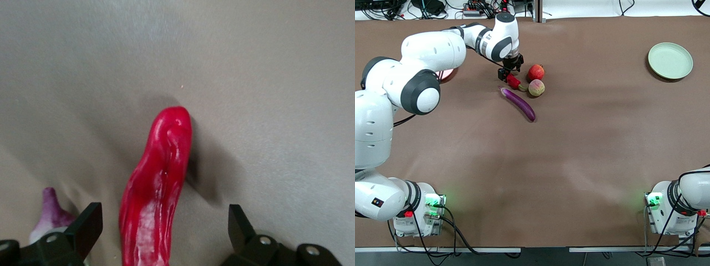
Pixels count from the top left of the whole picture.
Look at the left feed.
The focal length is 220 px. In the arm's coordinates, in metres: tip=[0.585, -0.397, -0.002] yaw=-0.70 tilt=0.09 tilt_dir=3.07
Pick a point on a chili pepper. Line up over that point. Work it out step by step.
Chili pepper: pixel (156, 186)
Spot straight below the gripper: (165, 216)
Error right in the picture: about -0.001 m
Error up in the picture: about 0.035 m
Picture right, in the arm's axes = (cos(yaw), sin(yaw)) = (cos(-0.70), sin(-0.70)) = (0.765, -0.644)
Picture up, in the arm's axes = (-sin(yaw), cos(yaw)) = (0.644, 0.765)
Move = error right * picture right + error up * picture up = -0.001 * (0.765, -0.644) + 0.035 * (0.644, 0.765) = (0.022, 0.027) m
Goal = tip + move = (0.585, -0.397) + (0.022, 0.027) = (0.607, -0.370) m
Distance to move = sqrt(0.022^2 + 0.027^2) = 0.035 m
Lined up before the move (within 0.02 m)? 0.035 >= 0.02, so no
